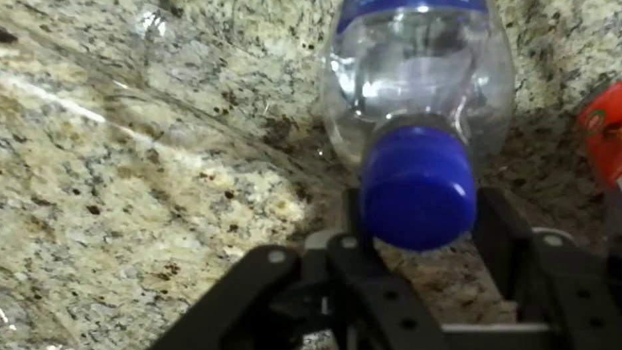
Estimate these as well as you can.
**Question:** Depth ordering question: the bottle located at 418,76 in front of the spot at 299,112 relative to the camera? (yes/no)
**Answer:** yes

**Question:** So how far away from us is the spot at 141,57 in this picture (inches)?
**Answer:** about 9.8 inches

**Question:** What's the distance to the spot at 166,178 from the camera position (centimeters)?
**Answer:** about 21.5 centimeters

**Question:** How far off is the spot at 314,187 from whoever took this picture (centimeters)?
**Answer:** about 22.5 centimeters

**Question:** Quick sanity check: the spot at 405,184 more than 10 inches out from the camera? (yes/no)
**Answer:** no

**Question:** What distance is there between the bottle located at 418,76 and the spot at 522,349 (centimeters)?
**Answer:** about 8.5 centimeters

